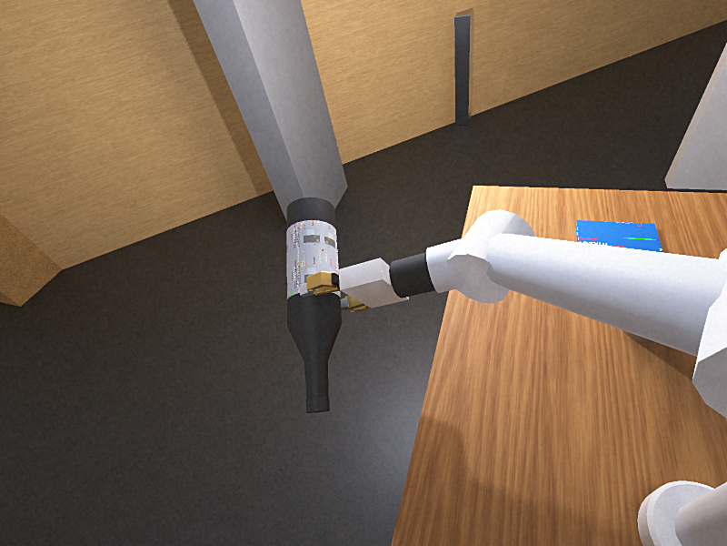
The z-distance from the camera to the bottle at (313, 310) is 0.5 meters.
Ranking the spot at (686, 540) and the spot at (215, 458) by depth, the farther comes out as the spot at (215, 458).
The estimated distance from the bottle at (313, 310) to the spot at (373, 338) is 1.3 meters.
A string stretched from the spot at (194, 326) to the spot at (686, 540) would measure 2.0 meters.
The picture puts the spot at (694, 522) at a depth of 0.3 meters.
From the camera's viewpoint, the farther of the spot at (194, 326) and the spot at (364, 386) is the spot at (194, 326).
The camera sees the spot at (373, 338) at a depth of 1.7 meters.
